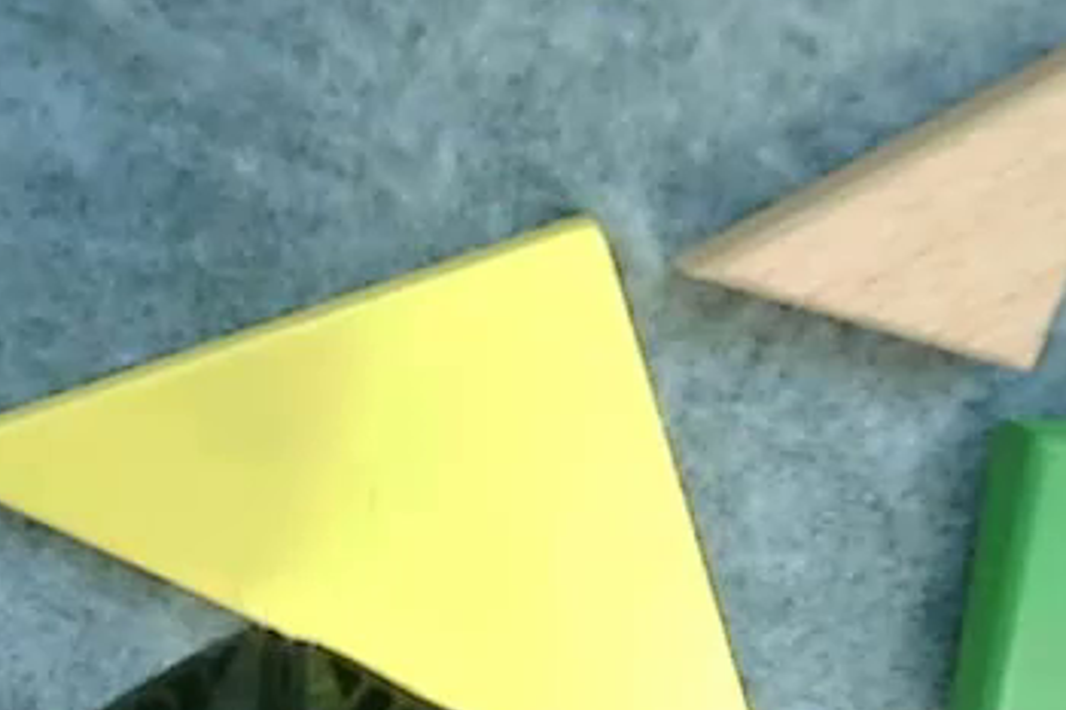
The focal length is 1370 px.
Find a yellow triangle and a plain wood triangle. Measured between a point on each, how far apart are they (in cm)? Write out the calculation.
Yellow triangle: pixel (418, 482), depth: about 13.1 cm
Plain wood triangle: pixel (936, 217), depth: about 12.5 cm
Offset in the image plane: about 5.3 cm
Depth offset = 13.1 - 12.5 = 0.6 cm
Straight-line distance = sqrt(offset in the image plane^2 + depth offset^2) = sqrt(5.3^2 + 0.6^2) = 5.3 cm
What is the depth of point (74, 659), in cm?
14.5
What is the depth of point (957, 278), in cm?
12.6
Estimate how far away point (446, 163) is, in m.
0.133
